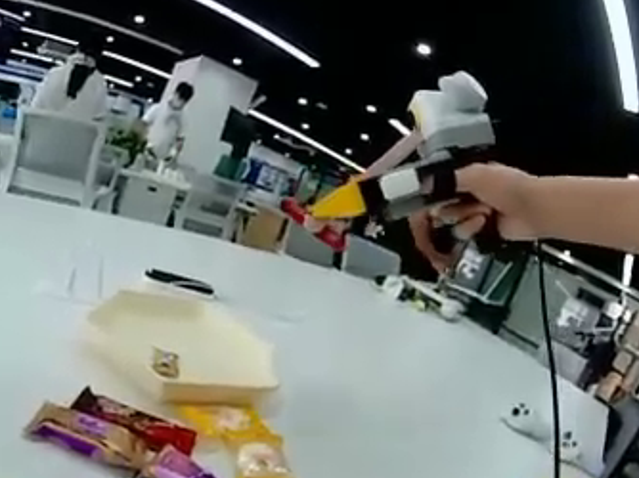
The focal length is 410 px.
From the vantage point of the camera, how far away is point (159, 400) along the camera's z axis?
0.303 meters

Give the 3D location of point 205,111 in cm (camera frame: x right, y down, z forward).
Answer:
(-138.2, -164.7, 481.9)

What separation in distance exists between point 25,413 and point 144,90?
6.407 m

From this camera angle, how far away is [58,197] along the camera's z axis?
159.3cm

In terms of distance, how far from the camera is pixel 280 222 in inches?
181.61

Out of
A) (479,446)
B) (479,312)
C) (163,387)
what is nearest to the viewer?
(163,387)

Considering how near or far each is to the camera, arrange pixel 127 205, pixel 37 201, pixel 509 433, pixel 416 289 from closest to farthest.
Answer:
pixel 509 433 → pixel 37 201 → pixel 416 289 → pixel 127 205

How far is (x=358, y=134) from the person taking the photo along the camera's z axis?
5557mm

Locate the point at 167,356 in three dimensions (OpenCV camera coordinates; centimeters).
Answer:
(-15.1, 11.5, 37.1)

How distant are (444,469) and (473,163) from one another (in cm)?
32.7

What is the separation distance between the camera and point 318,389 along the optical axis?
0.475m

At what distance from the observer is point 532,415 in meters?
0.613

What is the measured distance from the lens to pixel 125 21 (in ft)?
14.549

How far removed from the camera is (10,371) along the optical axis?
0.801 ft

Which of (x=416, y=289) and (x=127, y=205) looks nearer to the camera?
(x=416, y=289)

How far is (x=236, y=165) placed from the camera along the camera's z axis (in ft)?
13.222

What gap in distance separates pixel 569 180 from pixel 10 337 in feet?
1.755

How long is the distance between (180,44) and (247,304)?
5.372m

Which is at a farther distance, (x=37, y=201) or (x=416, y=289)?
(x=416, y=289)

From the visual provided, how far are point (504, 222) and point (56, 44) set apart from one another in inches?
255.44

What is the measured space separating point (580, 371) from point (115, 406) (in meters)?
5.887

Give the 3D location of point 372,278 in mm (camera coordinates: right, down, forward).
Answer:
(243, 177, 1856)

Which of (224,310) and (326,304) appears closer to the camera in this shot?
(224,310)
